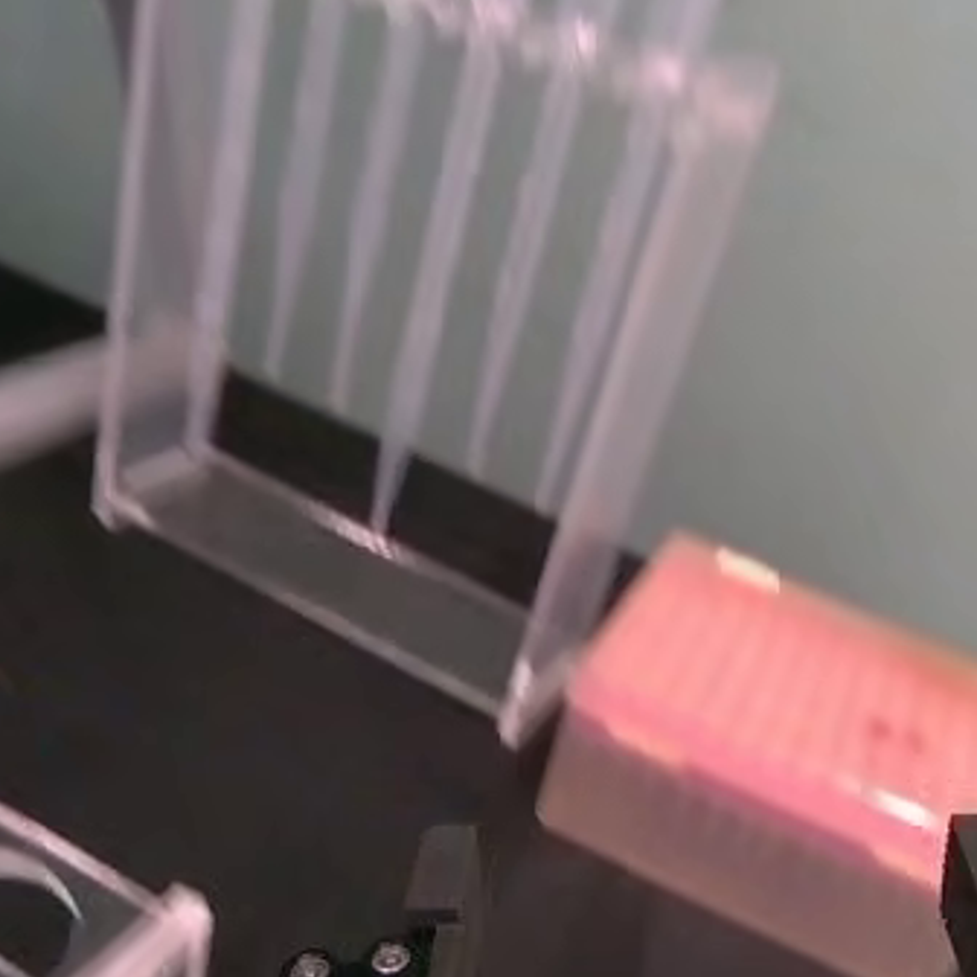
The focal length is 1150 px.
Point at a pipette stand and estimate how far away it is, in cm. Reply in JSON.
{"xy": [332, 565], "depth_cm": 36.9}
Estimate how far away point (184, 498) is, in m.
0.373
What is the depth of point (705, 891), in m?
0.295
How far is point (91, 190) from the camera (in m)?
0.826
